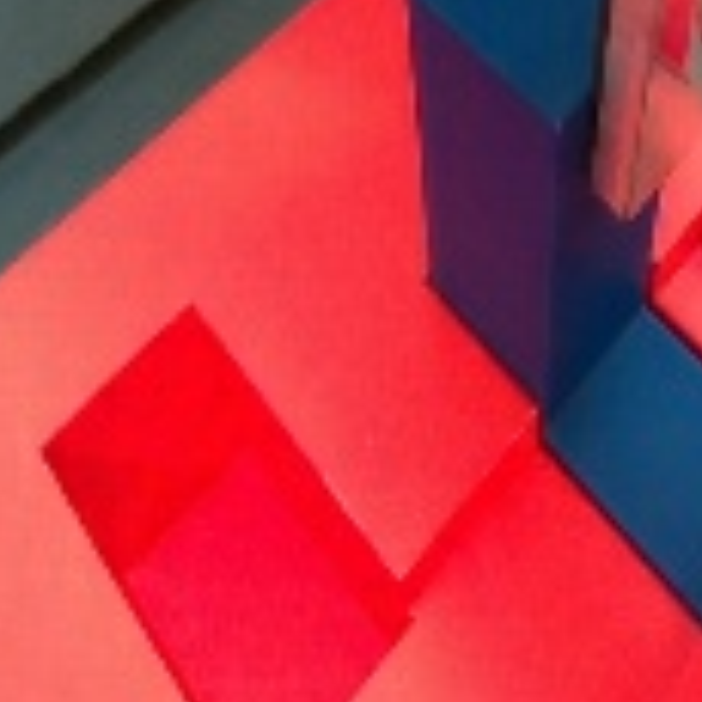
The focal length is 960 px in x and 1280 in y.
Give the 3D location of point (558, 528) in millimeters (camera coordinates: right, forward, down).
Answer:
(38, 172, 24)

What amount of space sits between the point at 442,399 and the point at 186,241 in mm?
60

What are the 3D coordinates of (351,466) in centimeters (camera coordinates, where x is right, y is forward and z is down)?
(0.1, 17.3, 1.5)

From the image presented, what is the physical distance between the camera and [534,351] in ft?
0.549

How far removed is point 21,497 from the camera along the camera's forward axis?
181 mm

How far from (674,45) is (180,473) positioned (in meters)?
0.138

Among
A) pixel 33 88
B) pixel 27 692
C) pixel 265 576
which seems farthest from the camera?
pixel 33 88

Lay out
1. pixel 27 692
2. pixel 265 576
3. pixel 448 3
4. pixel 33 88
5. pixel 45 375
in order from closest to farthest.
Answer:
pixel 448 3 < pixel 27 692 < pixel 45 375 < pixel 265 576 < pixel 33 88

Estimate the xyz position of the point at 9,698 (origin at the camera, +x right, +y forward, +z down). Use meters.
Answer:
(-0.054, 0.166, 0.042)

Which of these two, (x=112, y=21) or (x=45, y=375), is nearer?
(x=45, y=375)

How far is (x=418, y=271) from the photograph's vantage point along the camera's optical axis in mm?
187

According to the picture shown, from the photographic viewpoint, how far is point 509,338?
17.2 cm

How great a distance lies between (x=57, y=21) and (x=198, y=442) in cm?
12.8

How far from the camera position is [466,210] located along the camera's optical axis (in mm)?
166

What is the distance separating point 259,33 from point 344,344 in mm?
141

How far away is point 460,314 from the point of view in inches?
7.05

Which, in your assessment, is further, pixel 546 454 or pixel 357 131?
pixel 357 131

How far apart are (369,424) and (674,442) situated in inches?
2.39

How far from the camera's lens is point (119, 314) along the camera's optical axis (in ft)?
0.639

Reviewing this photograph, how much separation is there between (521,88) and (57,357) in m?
0.103

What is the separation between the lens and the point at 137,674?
0.538 ft

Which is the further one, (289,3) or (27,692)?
(289,3)

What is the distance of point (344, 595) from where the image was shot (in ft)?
0.700
